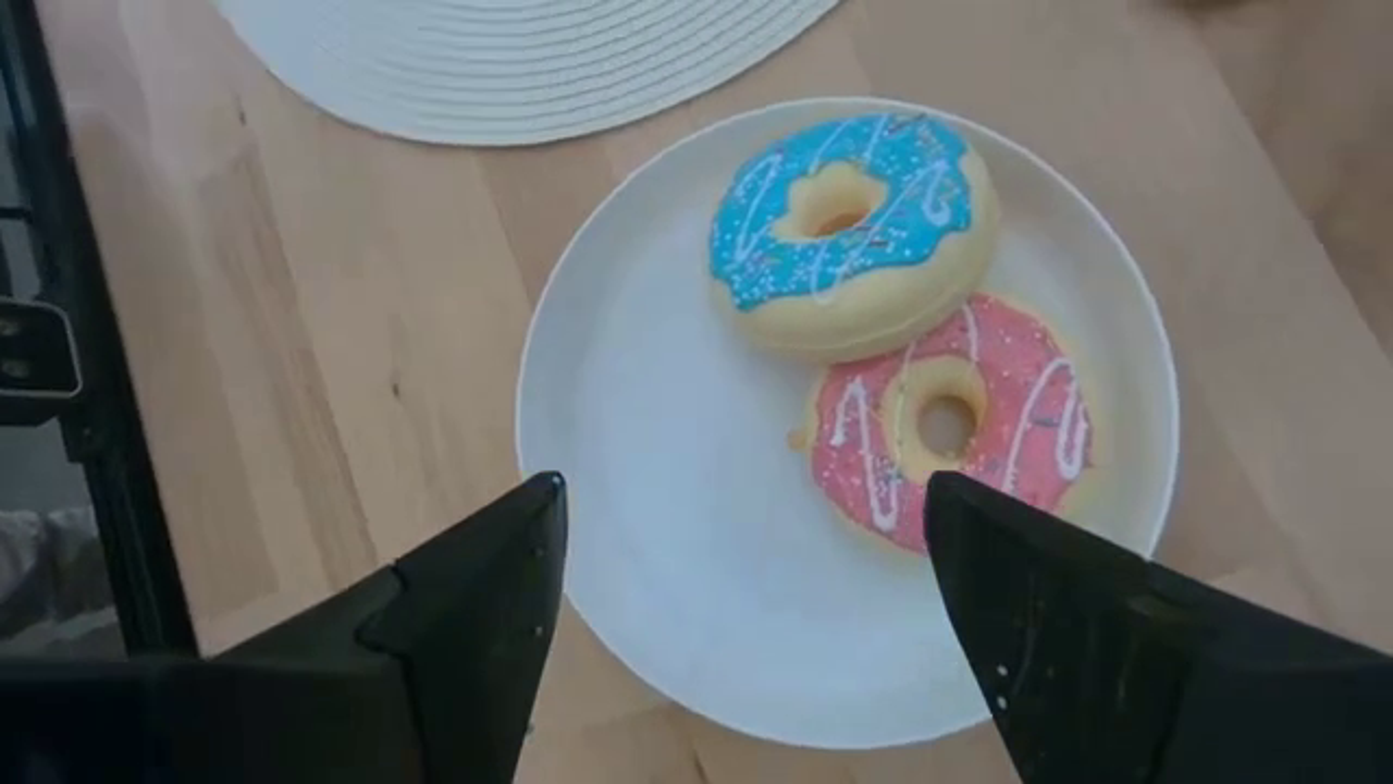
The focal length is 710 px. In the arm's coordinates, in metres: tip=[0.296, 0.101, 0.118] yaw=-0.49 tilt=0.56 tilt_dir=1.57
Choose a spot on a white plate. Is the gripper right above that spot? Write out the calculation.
White plate: at (771, 617)
Going straight down, the gripper lands at: (828, 498)
Offset right in the picture ≈ -0.021 m
Offset up in the picture ≈ -0.039 m
Picture right, in the arm's axes = (cos(yaw), sin(yaw)) = (cos(-0.49), sin(-0.49)) = (0.882, -0.471)
Picture up, in the arm's axes = (-sin(yaw), cos(yaw)) = (0.471, 0.882)
Move = offset right · picture right + offset up · picture up = -0.021 · (0.882, -0.471) + (-0.039) · (0.471, 0.882) = (-0.037, -0.025) m
Goal = tip + move = (0.296, 0.101) + (-0.037, -0.025) = (0.259, 0.076) m
Distance to move = √((-0.037)² + (-0.025)²) = 0.045 m
Lined up (within 0.02 m)? 0.045 ≥ 0.02, so no
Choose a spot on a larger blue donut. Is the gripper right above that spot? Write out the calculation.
Larger blue donut: at (906, 149)
Going straight down, the gripper lands at: (828, 498)
Offset right in the picture ≈ 0.026 m
Offset up in the picture ≈ 0.094 m
Picture right, in the arm's axes = (cos(yaw), sin(yaw)) = (cos(-0.49), sin(-0.49)) = (0.882, -0.471)
Picture up, in the arm's axes = (-sin(yaw), cos(yaw)) = (0.471, 0.882)
Move = offset right · picture right + offset up · picture up = 0.026 · (0.882, -0.471) + 0.094 · (0.471, 0.882) = (0.067, 0.071) m
Goal = tip + move = (0.296, 0.101) + (0.067, 0.071) = (0.363, 0.172) m
Distance to move = √(0.067² + 0.071²) = 0.098 m
Lined up (within 0.02 m)? 0.098 ≥ 0.02, so no
